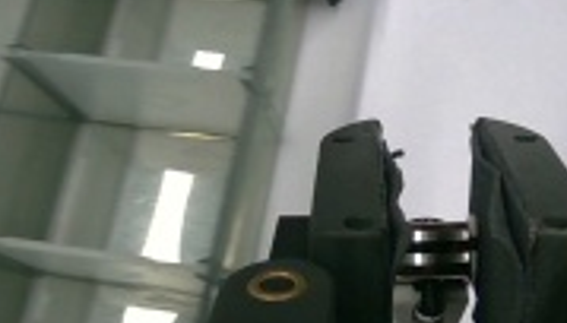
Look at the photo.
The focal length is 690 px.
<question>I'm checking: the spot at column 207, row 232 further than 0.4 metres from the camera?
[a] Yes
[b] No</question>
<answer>b</answer>
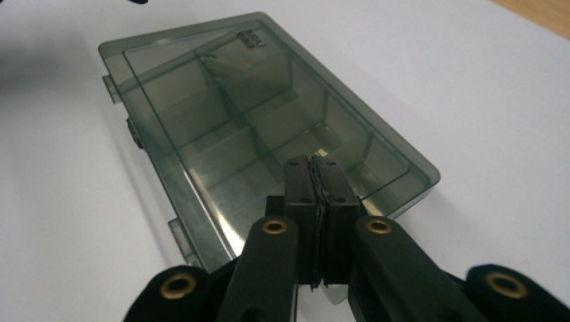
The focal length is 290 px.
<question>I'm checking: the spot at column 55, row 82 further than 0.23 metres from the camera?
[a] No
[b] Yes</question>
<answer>b</answer>
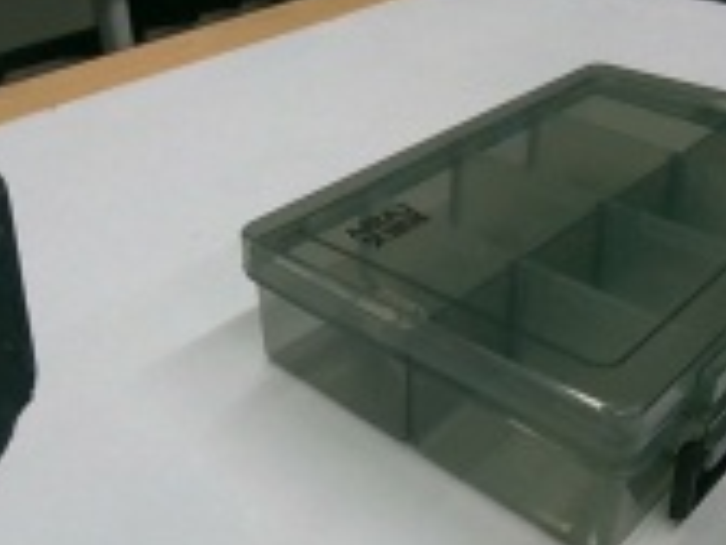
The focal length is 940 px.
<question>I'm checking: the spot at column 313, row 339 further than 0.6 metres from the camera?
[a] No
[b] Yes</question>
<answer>a</answer>
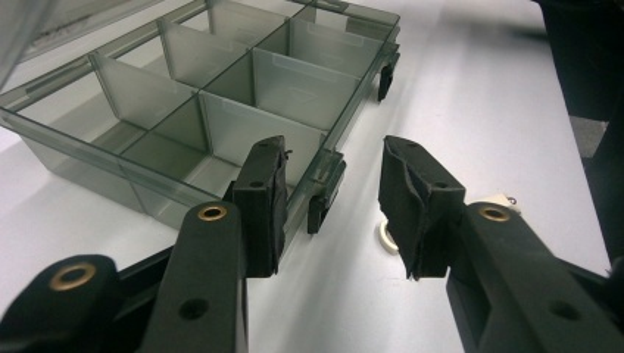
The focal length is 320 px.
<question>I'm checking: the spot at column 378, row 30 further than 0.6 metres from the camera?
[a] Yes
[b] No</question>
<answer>b</answer>
